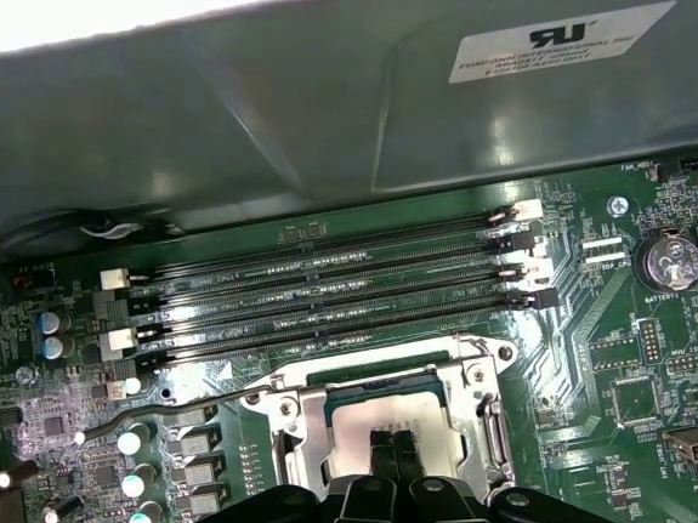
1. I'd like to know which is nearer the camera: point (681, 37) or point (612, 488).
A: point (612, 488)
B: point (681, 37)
B
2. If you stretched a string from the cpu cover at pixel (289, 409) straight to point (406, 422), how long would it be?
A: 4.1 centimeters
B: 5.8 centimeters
A
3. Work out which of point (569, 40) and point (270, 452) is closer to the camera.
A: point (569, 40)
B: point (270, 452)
A
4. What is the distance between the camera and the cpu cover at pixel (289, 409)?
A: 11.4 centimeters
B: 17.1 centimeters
B
